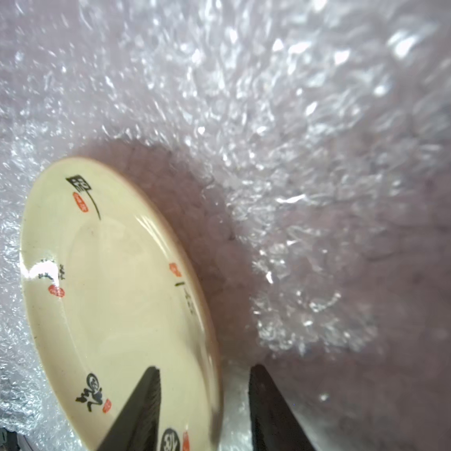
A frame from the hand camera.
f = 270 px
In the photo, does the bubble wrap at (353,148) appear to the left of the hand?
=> No
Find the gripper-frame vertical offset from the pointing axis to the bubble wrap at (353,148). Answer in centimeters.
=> 7.5 cm up
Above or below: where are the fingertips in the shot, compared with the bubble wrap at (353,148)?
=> Below
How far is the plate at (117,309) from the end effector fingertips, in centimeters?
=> 6.5 cm
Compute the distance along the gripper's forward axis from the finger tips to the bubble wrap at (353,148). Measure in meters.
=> 0.010 m
